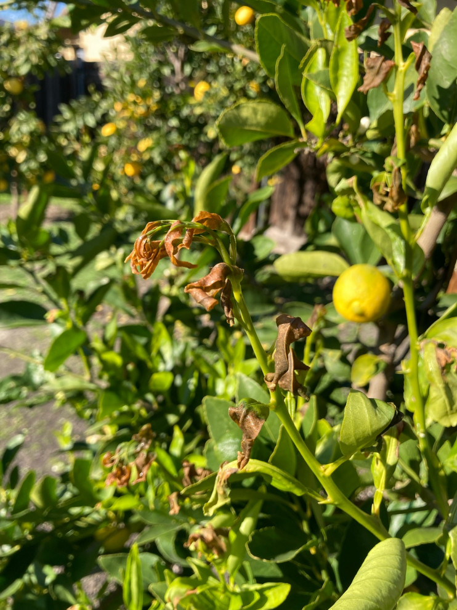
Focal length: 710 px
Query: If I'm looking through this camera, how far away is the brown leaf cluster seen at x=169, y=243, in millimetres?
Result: 465
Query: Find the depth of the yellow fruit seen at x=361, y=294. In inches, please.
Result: 30.1
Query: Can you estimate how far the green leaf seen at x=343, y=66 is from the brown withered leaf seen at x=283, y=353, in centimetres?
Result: 31.2
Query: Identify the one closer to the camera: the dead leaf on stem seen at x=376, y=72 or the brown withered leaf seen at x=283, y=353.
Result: brown withered leaf
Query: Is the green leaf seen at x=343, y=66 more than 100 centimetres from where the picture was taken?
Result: no
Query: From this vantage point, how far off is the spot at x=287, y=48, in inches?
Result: 27.3
